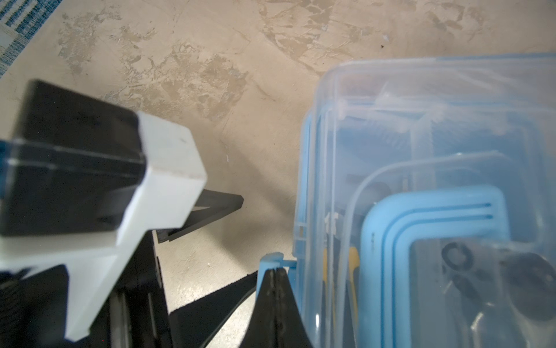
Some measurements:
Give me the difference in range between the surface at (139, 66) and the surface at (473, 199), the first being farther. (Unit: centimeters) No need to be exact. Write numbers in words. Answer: twenty-two centimetres
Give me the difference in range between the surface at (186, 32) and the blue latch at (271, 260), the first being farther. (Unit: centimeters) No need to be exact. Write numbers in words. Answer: seventeen centimetres
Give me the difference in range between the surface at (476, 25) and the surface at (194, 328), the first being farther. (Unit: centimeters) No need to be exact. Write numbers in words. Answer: thirteen centimetres
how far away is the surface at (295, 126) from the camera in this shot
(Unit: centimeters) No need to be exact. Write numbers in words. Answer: twenty-three centimetres
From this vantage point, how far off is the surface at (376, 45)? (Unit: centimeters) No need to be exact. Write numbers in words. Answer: twenty-four centimetres
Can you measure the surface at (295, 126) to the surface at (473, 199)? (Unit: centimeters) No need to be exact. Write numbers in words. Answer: eighteen centimetres
